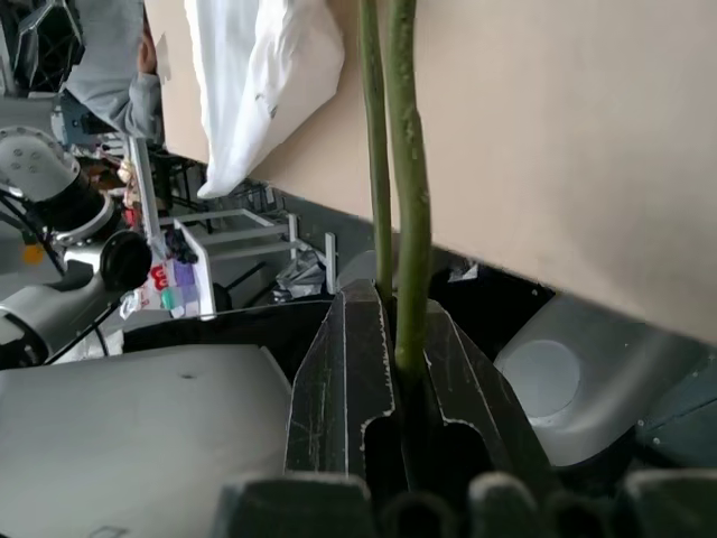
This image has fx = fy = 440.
Seen from the camera, which is farther off, the surface at (234, 410) or the surface at (485, 53)?
the surface at (234, 410)
Seen from the camera, which is farther off, the surface at (649, 163) or the surface at (499, 400)?
the surface at (649, 163)
Seen from the camera, which is farther off, the surface at (677, 34) or the surface at (38, 313)?
the surface at (38, 313)
Measure the surface at (485, 53) to the surface at (649, 163), straight line. Use cm. No need to be exact.
7 centimetres
What distance is the surface at (584, 24) from the camera at? Use cm. No need to be exact.
12 centimetres
Give the 3D distance separating the surface at (234, 410) and the surface at (499, 400). Use cm. No need to be exact.
27 centimetres
